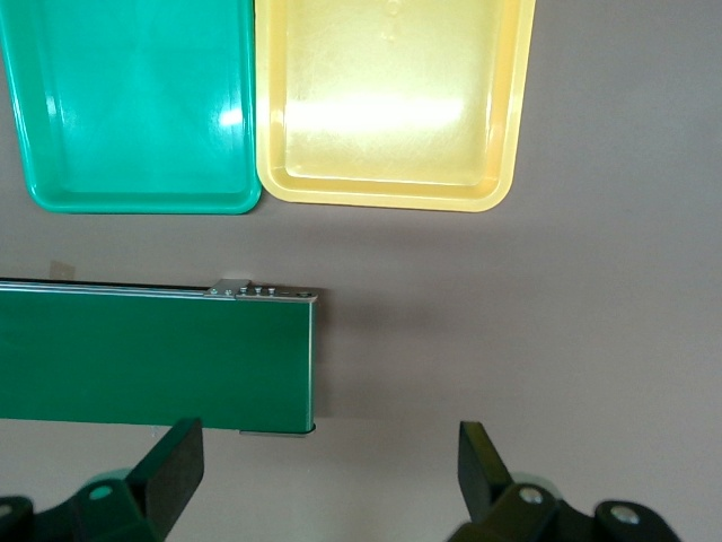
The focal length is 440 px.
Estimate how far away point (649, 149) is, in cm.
46.5
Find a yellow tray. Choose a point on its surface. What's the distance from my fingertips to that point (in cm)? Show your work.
Where the fingertips would meet: pixel (335, 432), depth ≈ 16.4 cm
Yellow tray: pixel (389, 98), depth ≈ 45.7 cm
Forward = object depth − fingertip depth = 45.7 − 16.4 = 29.3 cm
Right of the fingertips ≈ 3.8 cm
Down from the fingertips ≈ -24.3 cm
Total distance = √(forward² + right² + down²) = √(29.3² + 3.8² + (-24.3)²) = 38.3 cm
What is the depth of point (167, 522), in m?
0.123
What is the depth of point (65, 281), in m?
0.515
